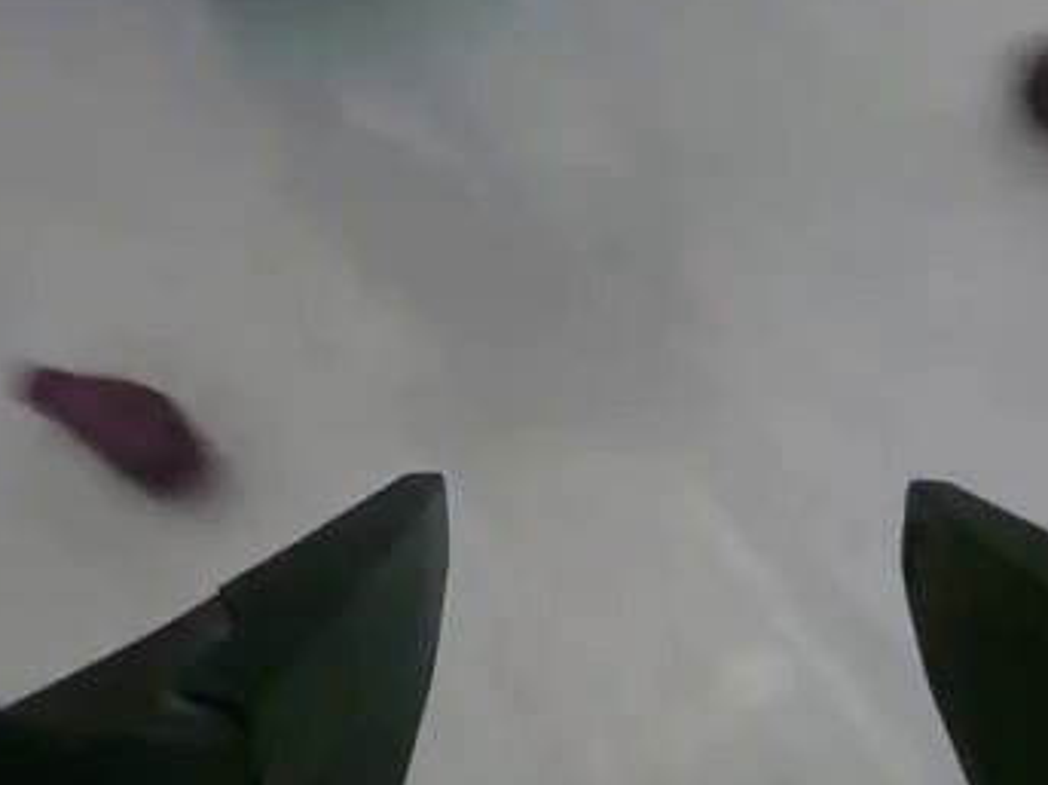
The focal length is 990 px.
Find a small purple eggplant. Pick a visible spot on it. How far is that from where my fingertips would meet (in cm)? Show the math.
Where the fingertips would meet: at (684, 509), depth ≈ 10.9 cm
Small purple eggplant: at (120, 416), depth ≈ 24.9 cm
Forward = object depth - fingertip depth = 24.9 - 10.9 = 14.0 cm
Right of the fingertips ≈ -12.9 cm
Down from the fingertips ≈ 0.1 cm
Total distance = sqrt(forward^2 + right^2 + down^2) = sqrt(14.0^2 + (-12.9)^2 + 0.1^2) = 19.0 cm
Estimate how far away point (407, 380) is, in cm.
26.9
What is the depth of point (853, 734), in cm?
21.0
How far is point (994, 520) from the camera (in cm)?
9.3
